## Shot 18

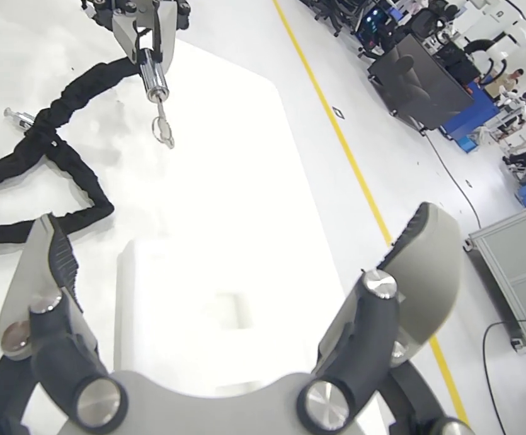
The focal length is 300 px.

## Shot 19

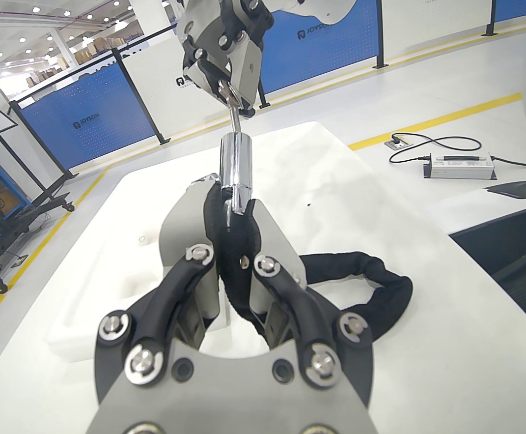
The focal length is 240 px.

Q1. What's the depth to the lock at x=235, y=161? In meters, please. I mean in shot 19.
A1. 0.124 m

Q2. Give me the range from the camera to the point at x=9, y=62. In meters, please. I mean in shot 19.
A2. 2.806 m

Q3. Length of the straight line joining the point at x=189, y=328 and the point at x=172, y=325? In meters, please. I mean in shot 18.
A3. 0.017 m

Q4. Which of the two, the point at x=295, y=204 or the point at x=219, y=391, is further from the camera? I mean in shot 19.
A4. the point at x=295, y=204

